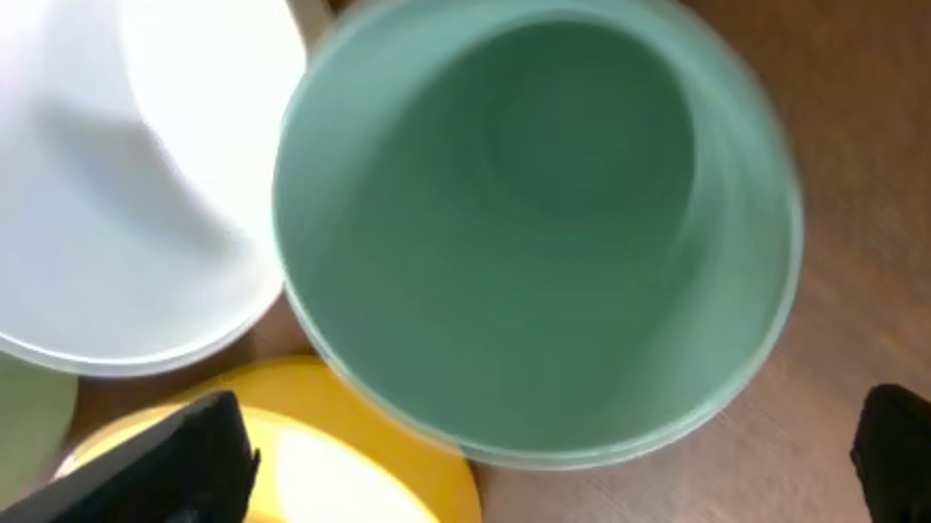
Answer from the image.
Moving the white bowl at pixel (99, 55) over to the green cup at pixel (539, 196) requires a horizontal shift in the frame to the right.
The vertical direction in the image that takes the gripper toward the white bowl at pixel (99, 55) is up.
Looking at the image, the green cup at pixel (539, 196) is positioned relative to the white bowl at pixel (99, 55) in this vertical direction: down.
